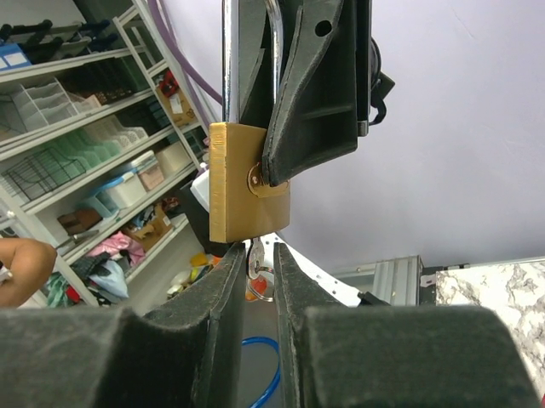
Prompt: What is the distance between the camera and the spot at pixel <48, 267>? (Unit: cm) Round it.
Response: 85

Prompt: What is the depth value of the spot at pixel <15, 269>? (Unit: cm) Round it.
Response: 78

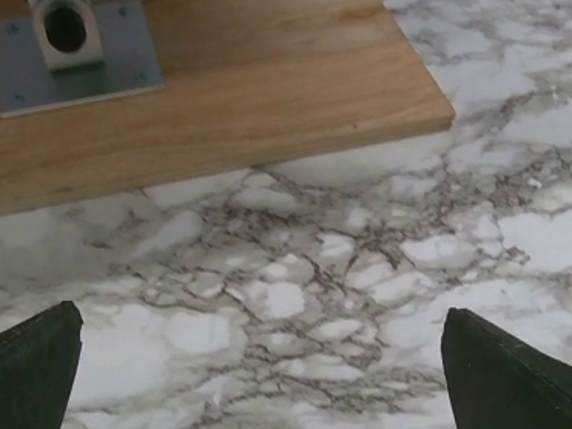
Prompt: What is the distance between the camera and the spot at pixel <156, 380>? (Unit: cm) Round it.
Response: 28

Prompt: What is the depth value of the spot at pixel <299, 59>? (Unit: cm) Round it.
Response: 41

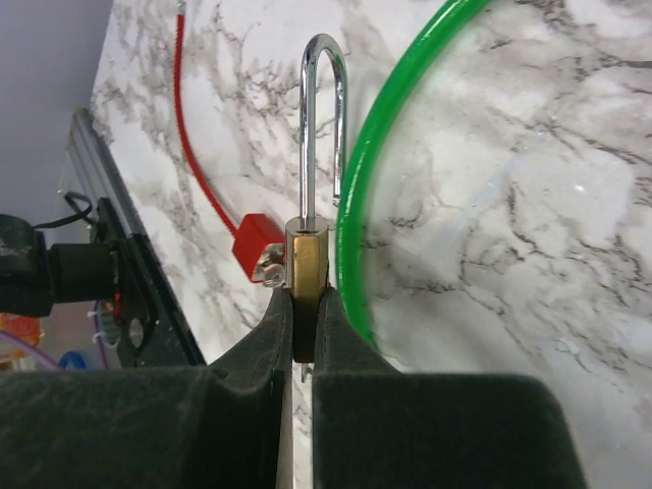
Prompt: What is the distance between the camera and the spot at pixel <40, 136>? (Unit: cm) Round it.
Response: 58

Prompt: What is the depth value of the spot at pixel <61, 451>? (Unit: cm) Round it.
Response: 3

